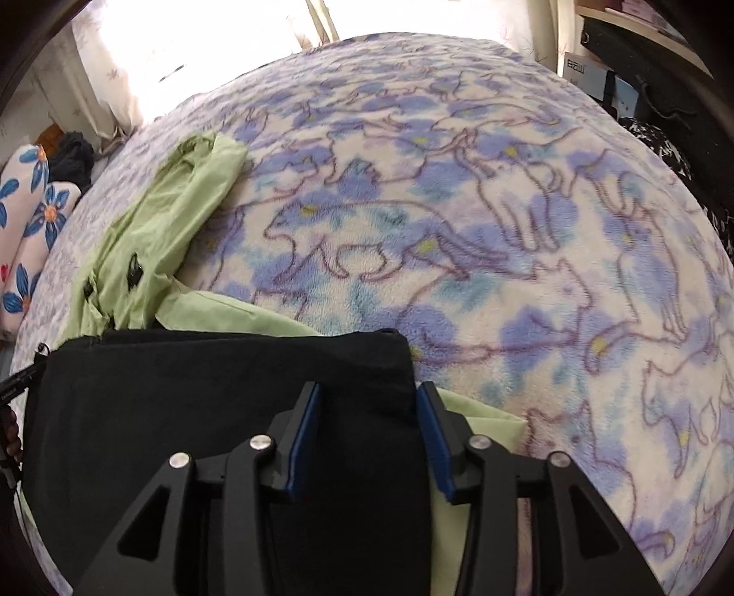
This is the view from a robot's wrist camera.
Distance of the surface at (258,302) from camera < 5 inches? no
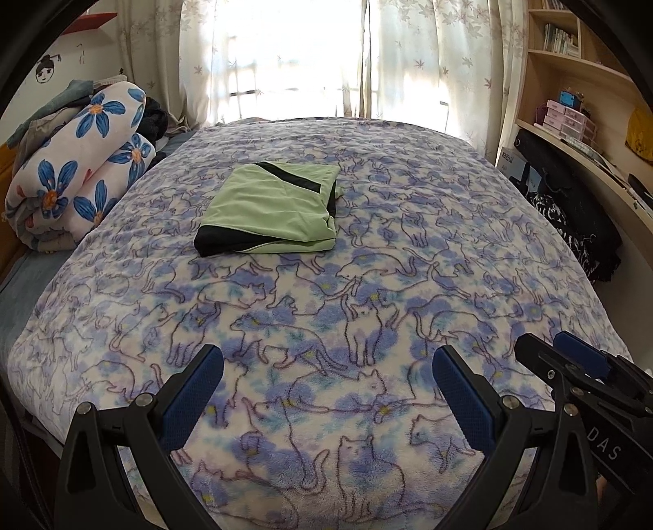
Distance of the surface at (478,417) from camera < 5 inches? yes
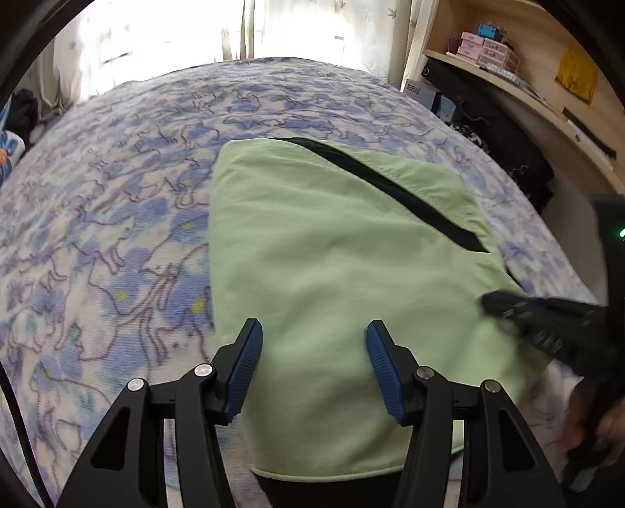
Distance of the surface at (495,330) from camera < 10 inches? yes
